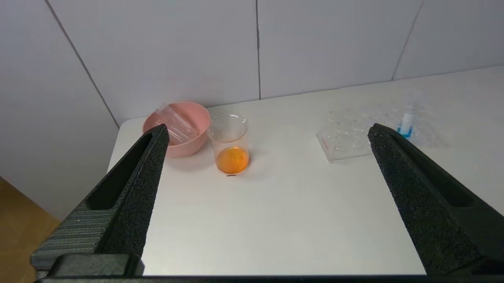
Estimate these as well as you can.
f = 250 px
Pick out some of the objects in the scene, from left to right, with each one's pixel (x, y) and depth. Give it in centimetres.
1. pink bowl: [195, 113], 60.9 cm
2. glass beaker: [226, 134], 54.8 cm
3. clear plastic tube: [412, 98], 67.6 cm

